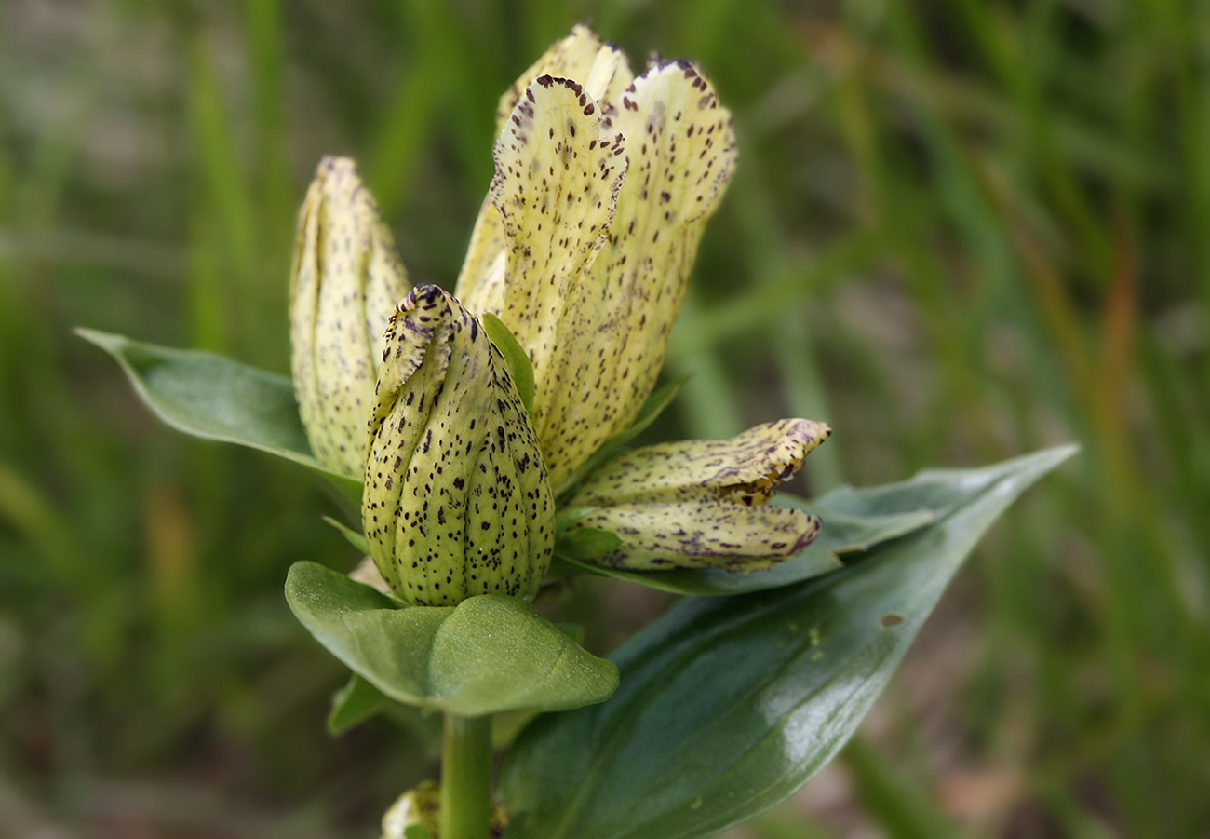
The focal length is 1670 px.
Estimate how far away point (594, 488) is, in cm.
13.6
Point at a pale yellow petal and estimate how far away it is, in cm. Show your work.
Pixel: (641, 262)
Endpoints: (557, 483), (696, 69)
Apparent span = sqrt((696 - 557)**2 + (483 - 69)**2) = 437 px
Real span ~ 3.5 cm
Depth = focal length * real span / apparent span = 1670 * 3.5 / 437 = 13.4 cm
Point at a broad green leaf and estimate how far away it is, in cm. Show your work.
Pixel: (753, 680)
Endpoints: (511, 834), (1072, 452)
Apparent span = sqrt((1072 - 511)**2 + (834 - 452)**2) = 679 px
Real span ~ 5.8 cm
Depth = focal length * real span / apparent span = 1670 * 5.8 / 679 = 14.3 cm
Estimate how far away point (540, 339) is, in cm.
13.3
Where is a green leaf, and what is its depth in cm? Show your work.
Pixel: (779, 575)
Endpoints: (561, 557), (943, 510)
Apparent span = sqrt((943 - 561)**2 + (557 - 510)**2) = 385 px
Real span ~ 3.2 cm
Depth = focal length * real span / apparent span = 1670 * 3.2 / 385 = 13.9 cm
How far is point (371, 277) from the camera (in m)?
0.142
